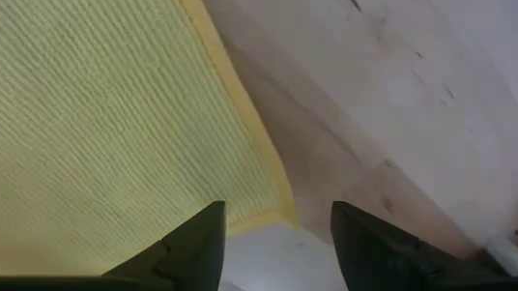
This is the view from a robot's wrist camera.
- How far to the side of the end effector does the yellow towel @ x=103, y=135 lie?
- left by 57 mm
